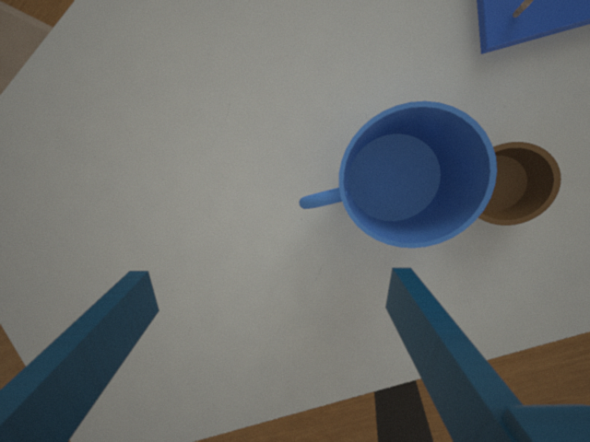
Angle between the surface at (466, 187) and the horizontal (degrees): 90 deg
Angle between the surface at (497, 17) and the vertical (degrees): 90 deg
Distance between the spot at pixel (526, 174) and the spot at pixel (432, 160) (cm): 7 centimeters
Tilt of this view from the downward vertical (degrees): 17 deg
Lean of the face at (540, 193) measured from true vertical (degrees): 8 deg
